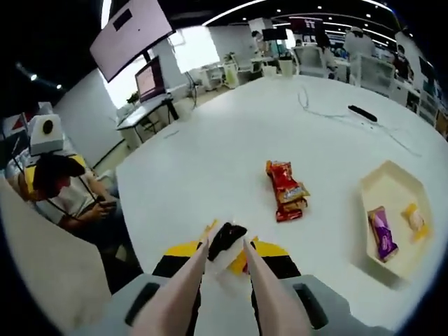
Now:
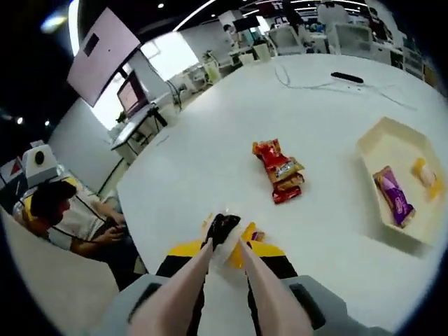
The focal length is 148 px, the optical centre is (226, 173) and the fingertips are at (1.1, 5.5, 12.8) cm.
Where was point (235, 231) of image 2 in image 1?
[240, 241]
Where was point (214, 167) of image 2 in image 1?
[222, 175]
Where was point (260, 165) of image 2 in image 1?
[269, 183]
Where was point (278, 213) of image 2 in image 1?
[279, 230]
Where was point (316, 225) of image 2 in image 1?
[310, 247]
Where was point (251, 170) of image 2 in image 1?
[259, 186]
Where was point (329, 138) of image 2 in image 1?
[335, 170]
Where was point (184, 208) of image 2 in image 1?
[186, 209]
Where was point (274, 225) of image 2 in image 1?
[274, 239]
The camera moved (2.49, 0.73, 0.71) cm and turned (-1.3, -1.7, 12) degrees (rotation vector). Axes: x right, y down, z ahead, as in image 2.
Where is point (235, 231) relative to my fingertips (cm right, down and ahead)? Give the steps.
Match in image 1: (240, 241)
Lens distortion: small
Corrected for the turn = (240, 241) rotated by (1.3, 1.7, -12) degrees = (258, 232)
Disparity in x = 258 − 235 = 23 px
Pixels from centre = 258 − 226 = 32 px
Depth = (focal length × move right − pixels from centre × move ahead) / disparity = (148 × 2.49 − 32 × 0.71) / 23 = (368.52 − 22.72) / 23 = 345.8 / 23 = 15.0 cm
Right of the camera ≈ 1.0 cm
Down from the camera ≈ 6.3 cm
From the fingertips = (right, down, depth) − fingertips = (1.0, 6.3, 15.0) − (1.1, 5.5, 12.8) = (-0.1, 0.8, 2.2) cm
Between the fingers? no
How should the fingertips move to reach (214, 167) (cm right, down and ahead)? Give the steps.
Match in image 1: (222, 175)
Lens distortion: small
Corrected for the turn = (222, 175) rotated by (1.3, 1.7, -12) degrees = (227, 172)
Disparity in x = 227 − 214 = 13 px
Pixels from centre = 227 − 226 = 1 px
Depth = (focal length × move right − pixels from centre × move ahead) / disparity = (148 × 2.49 − 1 × 0.71) / 13 = (368.52 − 0.71) / 13 = 367.81 / 13 = 28.3 cm
Right of the camera = (x − centre x) × depth / focal length = (214 − 226) × 28.3 / 148 = -2.3 cm
Down from the camera = (y − centre y) × depth / focal length = (167 − 173) × 28.3 / 148 = -1.1 cm
From the fingertips = (right, down, depth) − fingertips = (-2.3, -1.1, 28.3) − (1.1, 5.5, 12.8) = (-3.4, -6.6, 15.5) cm
Between the fingers? no
